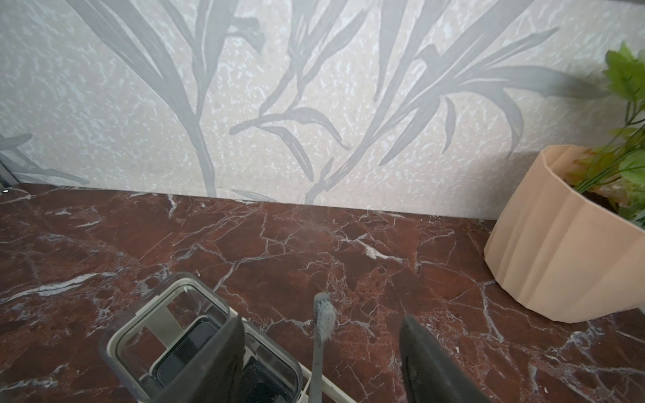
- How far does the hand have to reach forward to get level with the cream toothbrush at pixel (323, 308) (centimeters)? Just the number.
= 3.1
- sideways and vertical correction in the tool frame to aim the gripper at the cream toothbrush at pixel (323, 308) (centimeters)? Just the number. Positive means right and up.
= 0.1, -2.7
